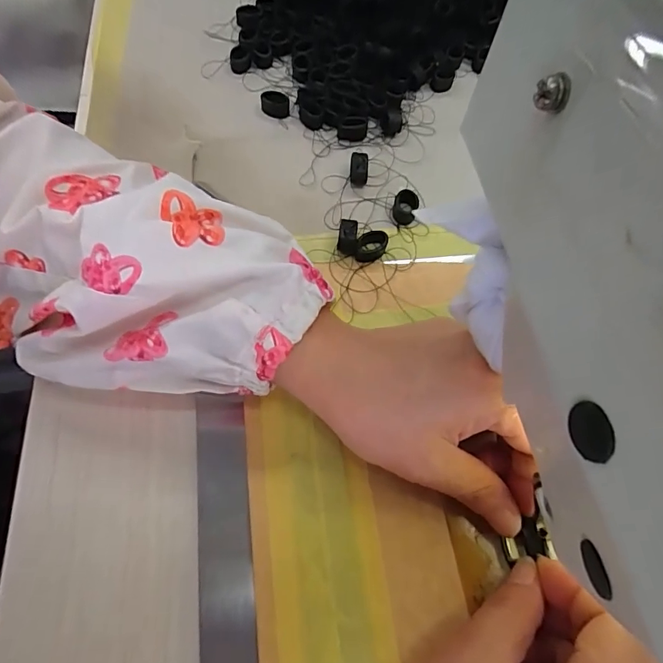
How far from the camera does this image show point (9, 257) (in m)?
0.193

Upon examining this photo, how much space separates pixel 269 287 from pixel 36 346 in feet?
0.352

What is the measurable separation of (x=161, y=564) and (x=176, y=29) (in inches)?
14.56

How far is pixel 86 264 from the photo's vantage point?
0.170 meters

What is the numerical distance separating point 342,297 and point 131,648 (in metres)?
0.180

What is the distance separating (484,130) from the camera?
13.1cm

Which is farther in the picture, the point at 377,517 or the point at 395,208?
the point at 395,208

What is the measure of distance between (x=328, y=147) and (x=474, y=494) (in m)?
0.227

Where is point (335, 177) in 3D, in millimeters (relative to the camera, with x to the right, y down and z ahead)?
(2, -98, 288)

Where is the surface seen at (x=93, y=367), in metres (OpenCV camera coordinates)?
(-0.100, 0.015, 0.190)

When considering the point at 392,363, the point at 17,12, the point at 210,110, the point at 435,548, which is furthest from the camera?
the point at 17,12

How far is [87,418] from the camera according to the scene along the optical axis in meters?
0.214

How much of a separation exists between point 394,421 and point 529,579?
0.080 m

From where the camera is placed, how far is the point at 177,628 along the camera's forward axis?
17.9 cm

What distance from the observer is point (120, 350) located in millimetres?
177

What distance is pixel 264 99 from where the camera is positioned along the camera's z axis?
1.023 ft

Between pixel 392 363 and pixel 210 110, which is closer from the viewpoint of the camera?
pixel 392 363

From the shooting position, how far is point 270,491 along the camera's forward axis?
20.0 cm

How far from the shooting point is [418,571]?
0.191 m

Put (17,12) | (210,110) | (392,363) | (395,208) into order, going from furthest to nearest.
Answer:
1. (17,12)
2. (210,110)
3. (395,208)
4. (392,363)

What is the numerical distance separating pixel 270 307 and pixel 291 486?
0.081 metres

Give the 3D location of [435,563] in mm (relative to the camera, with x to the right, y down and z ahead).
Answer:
(44, 98, 192)

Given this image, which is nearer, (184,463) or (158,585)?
(158,585)
